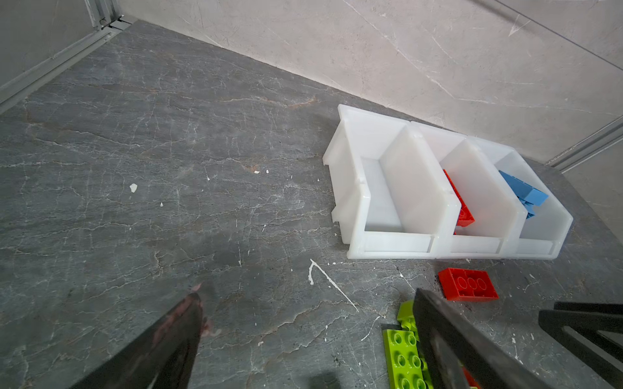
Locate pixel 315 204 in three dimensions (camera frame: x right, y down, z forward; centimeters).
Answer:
(0.6, 2.4, 28.8)

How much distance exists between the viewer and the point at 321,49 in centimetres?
46.1

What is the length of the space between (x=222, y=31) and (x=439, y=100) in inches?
20.23

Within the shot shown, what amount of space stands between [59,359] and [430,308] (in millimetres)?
236

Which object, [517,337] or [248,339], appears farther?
[517,337]

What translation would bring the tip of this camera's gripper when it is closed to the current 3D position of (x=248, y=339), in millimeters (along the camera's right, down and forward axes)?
(-53, 74, 92)

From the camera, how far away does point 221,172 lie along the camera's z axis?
0.27 metres

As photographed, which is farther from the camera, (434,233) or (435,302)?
(434,233)

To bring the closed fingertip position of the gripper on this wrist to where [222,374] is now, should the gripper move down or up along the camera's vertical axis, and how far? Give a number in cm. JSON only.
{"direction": "down", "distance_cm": 8.8}

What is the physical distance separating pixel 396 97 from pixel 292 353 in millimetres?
532

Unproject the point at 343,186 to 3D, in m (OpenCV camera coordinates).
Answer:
(0.040, 0.002, 0.271)

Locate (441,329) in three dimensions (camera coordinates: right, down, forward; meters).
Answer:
(0.047, 0.049, 0.078)

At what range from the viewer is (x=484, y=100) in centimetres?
53.6

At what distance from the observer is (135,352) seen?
62 millimetres

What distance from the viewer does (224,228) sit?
23.4cm

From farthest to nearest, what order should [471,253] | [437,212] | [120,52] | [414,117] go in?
[414,117] > [120,52] > [471,253] > [437,212]

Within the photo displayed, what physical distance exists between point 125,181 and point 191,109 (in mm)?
133

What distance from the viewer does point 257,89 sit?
38.9 centimetres

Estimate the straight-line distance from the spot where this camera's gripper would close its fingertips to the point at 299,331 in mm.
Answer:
132

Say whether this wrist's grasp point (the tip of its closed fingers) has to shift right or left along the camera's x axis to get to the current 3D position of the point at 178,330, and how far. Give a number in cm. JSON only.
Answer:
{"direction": "left", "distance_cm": 4.7}

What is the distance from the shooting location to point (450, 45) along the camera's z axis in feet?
1.48

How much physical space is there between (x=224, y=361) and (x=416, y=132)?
331mm

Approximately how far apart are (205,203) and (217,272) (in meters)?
0.07

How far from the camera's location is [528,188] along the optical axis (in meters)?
0.32

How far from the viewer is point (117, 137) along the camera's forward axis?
25.4 cm

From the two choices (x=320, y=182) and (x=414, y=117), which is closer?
(x=320, y=182)

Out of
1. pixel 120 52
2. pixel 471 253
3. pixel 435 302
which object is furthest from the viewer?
pixel 120 52
